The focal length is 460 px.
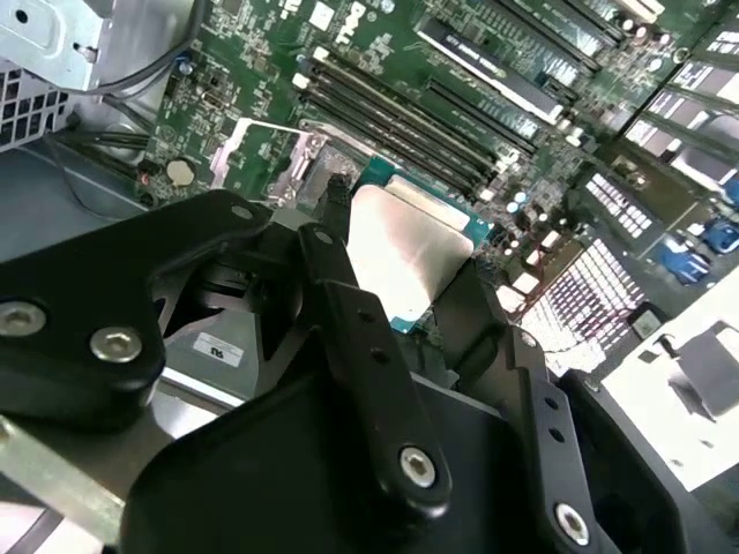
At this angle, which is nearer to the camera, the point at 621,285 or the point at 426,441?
the point at 426,441

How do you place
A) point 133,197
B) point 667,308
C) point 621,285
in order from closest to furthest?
point 667,308 → point 621,285 → point 133,197

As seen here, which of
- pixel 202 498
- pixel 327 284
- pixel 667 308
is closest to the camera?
pixel 202 498

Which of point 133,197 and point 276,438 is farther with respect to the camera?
point 133,197

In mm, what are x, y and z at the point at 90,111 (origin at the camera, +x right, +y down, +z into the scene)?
(-210, -124, 344)

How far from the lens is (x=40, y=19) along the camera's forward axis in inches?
8.82

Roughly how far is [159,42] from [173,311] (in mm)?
292

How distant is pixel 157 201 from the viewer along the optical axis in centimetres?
36.0

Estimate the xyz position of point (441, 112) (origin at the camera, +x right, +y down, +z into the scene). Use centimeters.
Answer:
(5.1, -11.1, 31.3)

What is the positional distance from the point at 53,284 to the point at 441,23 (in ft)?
0.735

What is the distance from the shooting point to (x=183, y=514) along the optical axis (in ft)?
0.169

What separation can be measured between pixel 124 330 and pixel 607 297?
28.0cm

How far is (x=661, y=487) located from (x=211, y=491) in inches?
3.09

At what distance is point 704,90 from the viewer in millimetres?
297

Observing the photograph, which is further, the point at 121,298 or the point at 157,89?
the point at 157,89

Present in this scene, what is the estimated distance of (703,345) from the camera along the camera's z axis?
0.317m

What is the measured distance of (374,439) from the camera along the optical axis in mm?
63

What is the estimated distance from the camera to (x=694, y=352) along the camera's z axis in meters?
0.319

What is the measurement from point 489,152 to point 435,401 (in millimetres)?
273

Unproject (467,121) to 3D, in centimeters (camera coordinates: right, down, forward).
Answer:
(6.9, -10.6, 31.5)

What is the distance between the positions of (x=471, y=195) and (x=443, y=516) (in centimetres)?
29.9

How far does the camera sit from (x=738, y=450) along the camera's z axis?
495 millimetres

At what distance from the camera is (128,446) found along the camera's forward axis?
0.200 feet
